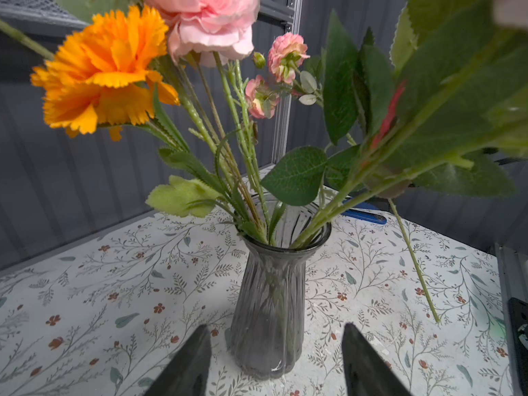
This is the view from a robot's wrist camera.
[request] Please report the distance between the lens and the smoky ribbed vase.
[reply] 25.8 centimetres
[request] In the approach direction, what's the distance between the fingertips and the green leaf at [294, 181]?
[reply] 6.0 centimetres
[request] What lateral offset separates the green leaf at [294, 181] from the gripper's fingertips?
[reply] right by 1.1 centimetres
[request] How far apart are the jaw tips and the rose at [210, 24]?
[reply] 15.8 centimetres
[request] How far is the smoky ribbed vase displaced sideways from the gripper fingers?
[reply] left by 0.6 centimetres
